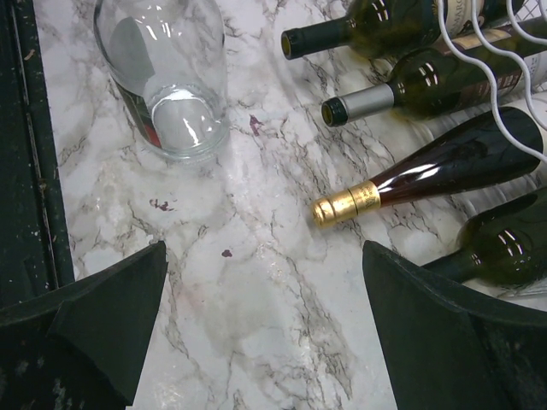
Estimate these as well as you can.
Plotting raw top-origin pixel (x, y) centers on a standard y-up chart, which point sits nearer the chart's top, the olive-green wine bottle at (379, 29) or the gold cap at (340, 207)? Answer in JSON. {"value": "the gold cap"}
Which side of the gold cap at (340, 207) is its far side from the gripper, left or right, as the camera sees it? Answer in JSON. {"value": "right"}
